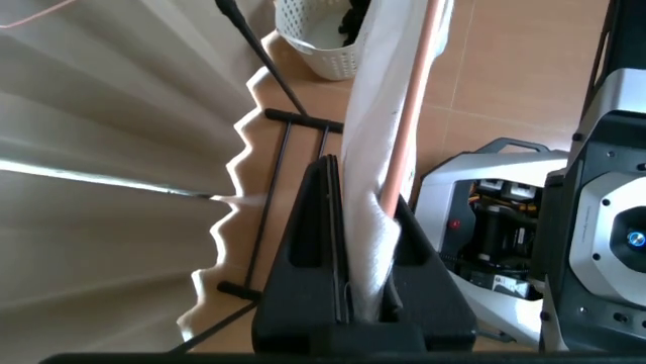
(1) Quick one: depth of the spot at [234, 264] in centimetres? Leave out the unit.
Solution: 140.7
(2) Which is nearer in depth, the spot at [294, 75] or the spot at [103, 125]?
Solution: spot at [103, 125]
(3) Estimate the true distance between the spot at [61, 114] and the spot at [526, 198]. (Unit: centimetres) Leave out the unit.
Solution: 129.7
(4) Note to self: check how much farther the spot at [259, 245] is from the camera than the spot at [572, 331]. (Unit: centimetres) Leave out the unit.
Solution: 103.2
(5) Need to know the nearer one: the spot at [526, 198] or the spot at [61, 114].
Solution: spot at [61, 114]
